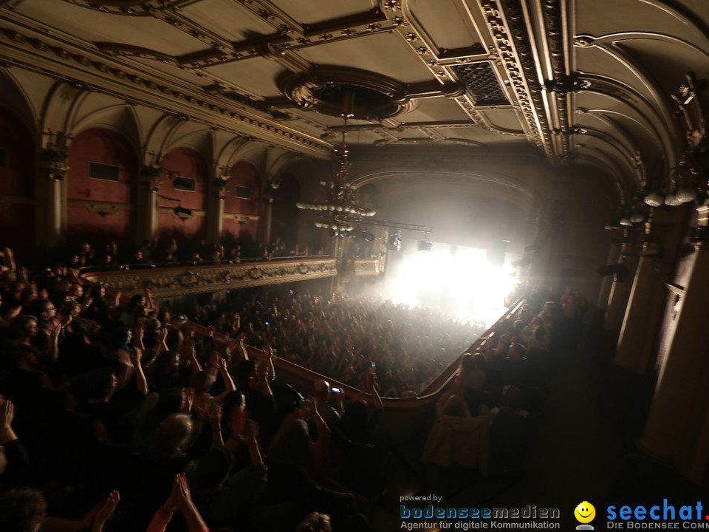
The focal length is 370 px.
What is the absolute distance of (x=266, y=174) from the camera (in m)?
16.3

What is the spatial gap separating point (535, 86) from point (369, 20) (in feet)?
9.76

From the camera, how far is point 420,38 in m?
5.10

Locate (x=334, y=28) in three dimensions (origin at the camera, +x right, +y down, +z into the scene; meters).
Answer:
(-0.29, -3.29, 5.08)

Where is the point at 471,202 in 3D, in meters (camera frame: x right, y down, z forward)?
(5.36, -2.90, 16.96)

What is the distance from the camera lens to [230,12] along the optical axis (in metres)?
5.05

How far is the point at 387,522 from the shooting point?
351cm

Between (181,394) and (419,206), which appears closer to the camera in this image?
(181,394)

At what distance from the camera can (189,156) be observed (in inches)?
522

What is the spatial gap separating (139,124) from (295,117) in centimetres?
461

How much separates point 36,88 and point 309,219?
10842 millimetres

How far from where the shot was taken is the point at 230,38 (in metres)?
5.92

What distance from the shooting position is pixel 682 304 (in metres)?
3.83

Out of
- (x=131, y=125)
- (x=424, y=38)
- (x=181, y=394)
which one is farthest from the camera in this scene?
(x=131, y=125)

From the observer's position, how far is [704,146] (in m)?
3.45

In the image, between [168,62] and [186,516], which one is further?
[168,62]

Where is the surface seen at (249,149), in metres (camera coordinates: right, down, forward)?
(-4.28, -4.71, 14.75)

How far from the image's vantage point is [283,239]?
1795 centimetres

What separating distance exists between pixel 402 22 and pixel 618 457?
6213 mm

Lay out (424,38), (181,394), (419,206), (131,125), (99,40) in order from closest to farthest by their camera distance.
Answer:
(181,394) → (424,38) → (99,40) → (131,125) → (419,206)

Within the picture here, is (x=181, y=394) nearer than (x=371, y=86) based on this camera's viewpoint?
Yes

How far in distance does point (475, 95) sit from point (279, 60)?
384 cm

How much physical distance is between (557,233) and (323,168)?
32.7 feet
